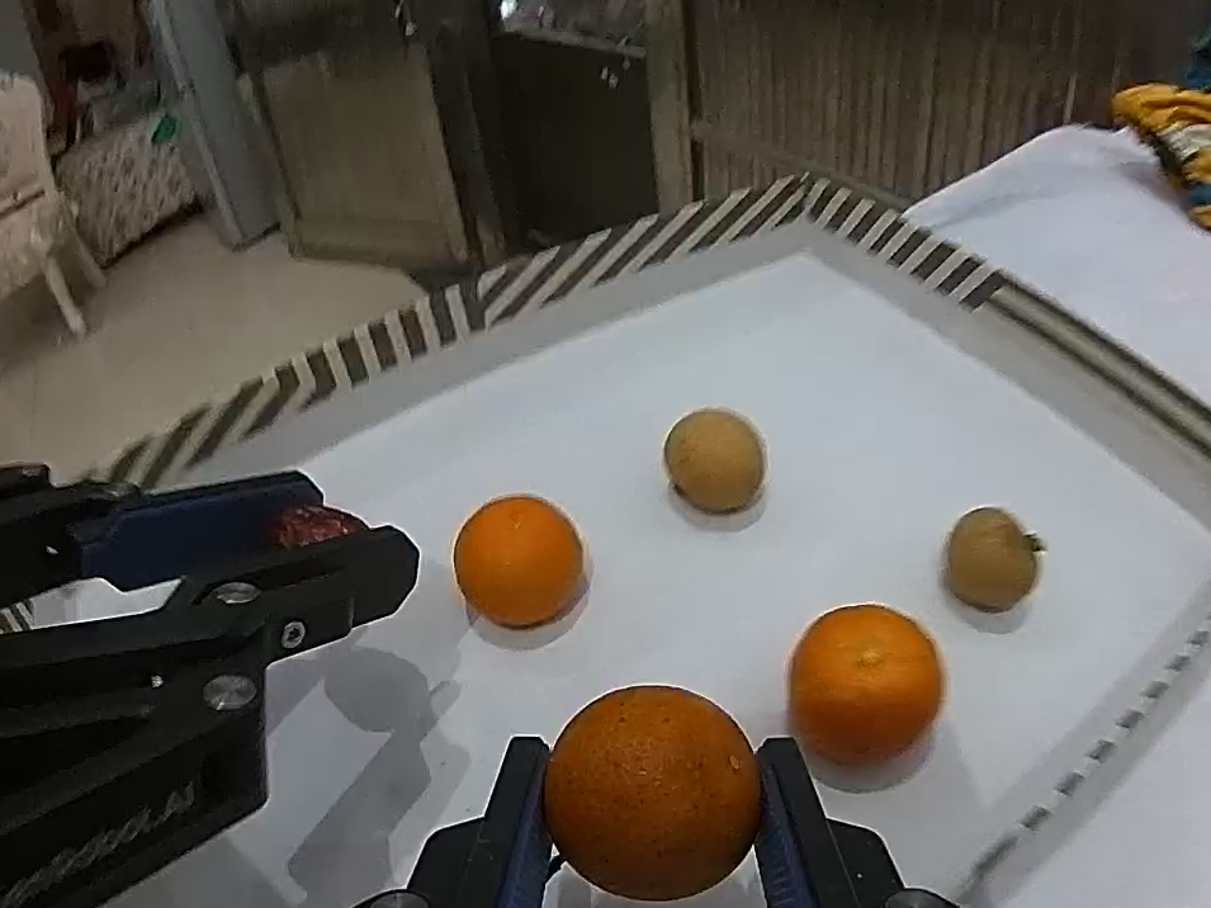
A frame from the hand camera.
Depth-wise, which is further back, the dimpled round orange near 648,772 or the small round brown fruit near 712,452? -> small round brown fruit
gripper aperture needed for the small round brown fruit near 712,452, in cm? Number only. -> 2.6
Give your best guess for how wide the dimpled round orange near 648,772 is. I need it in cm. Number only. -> 3.0
